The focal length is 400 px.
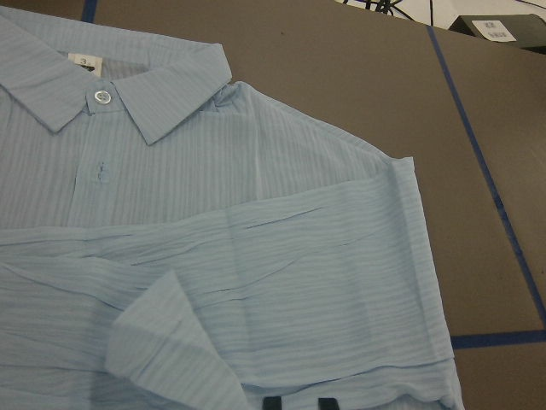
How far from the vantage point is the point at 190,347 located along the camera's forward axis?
0.764 ft

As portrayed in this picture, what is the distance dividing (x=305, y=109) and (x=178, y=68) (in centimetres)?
12.2

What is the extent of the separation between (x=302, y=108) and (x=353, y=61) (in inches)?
4.28

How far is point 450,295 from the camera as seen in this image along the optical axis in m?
0.329

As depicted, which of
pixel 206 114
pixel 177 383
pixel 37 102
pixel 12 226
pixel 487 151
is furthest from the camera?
pixel 487 151

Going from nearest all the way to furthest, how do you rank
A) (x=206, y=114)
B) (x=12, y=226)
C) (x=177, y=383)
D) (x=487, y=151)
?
(x=177, y=383) → (x=12, y=226) → (x=206, y=114) → (x=487, y=151)

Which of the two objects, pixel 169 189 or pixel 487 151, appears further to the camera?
pixel 487 151

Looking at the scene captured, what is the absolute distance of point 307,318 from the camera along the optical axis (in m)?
0.279

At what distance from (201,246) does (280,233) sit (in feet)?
0.203

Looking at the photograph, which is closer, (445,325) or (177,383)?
(177,383)

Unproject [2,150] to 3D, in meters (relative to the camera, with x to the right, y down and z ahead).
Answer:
(-0.183, -0.038, 0.268)

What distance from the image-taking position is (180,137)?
31.9cm

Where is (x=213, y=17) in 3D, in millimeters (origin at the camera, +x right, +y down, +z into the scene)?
(-60, -191, 400)

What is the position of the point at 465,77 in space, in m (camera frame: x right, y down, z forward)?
(0.240, -0.163, 0.497)

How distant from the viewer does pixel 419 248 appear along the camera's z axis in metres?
0.339

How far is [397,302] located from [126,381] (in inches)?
7.84

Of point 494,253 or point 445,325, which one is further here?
point 494,253

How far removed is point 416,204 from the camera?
0.356 metres

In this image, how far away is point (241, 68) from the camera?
1.245 feet

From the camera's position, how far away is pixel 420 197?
0.358 metres

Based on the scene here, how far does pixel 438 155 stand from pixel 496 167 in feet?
0.249

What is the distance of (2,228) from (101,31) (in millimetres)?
195

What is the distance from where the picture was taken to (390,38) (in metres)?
0.485
